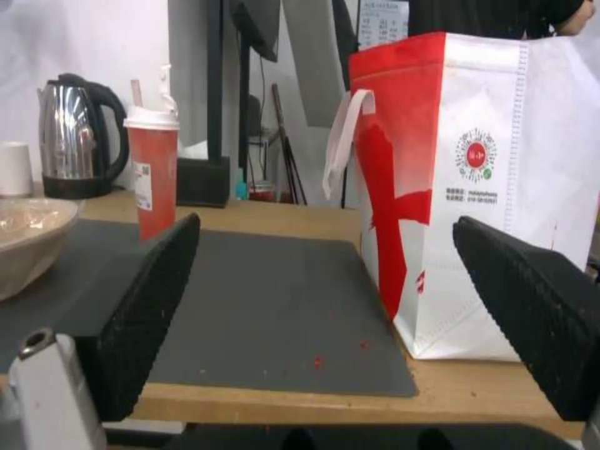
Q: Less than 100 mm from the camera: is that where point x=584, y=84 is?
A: no
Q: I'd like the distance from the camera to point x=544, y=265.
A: 85 mm
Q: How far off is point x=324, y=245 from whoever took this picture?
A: 689 mm
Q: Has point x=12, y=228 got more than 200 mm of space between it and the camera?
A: yes
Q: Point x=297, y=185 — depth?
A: 3256 mm
